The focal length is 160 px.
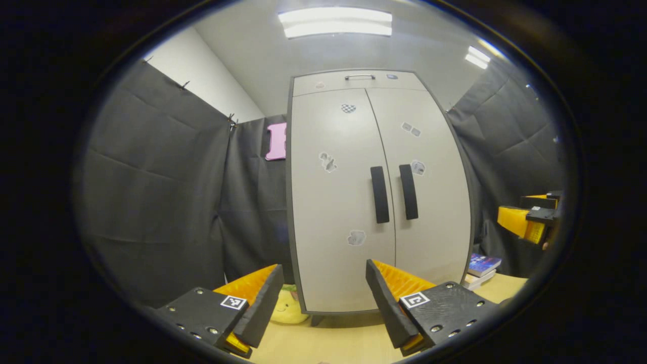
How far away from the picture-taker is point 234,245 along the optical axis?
3.148 ft

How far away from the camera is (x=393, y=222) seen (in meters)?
0.390

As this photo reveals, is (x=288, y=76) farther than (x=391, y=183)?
Yes

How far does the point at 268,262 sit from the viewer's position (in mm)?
990

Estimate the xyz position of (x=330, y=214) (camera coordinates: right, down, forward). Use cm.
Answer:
(2.2, 9.0, 42.7)

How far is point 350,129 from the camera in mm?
470

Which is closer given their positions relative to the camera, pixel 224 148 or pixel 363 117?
pixel 363 117

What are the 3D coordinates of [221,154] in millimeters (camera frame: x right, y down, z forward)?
(-795, -267, 1084)

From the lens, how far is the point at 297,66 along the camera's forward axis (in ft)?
6.389

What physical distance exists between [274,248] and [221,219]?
457 millimetres

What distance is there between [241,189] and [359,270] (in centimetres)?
100.0

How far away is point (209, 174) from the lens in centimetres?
93.4

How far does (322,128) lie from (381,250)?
17.57 inches

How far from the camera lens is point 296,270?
414mm

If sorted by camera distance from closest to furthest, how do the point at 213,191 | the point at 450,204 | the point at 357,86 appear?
1. the point at 450,204
2. the point at 357,86
3. the point at 213,191

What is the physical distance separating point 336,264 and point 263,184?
2.897ft

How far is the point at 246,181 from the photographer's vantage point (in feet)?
3.600

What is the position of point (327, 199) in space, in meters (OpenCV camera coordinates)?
(0.014, 0.047, 0.436)

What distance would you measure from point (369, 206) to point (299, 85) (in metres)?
0.605

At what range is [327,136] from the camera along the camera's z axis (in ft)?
1.567

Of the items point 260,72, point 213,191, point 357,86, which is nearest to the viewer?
point 357,86

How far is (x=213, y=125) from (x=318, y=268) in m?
1.317

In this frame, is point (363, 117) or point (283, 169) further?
point (283, 169)
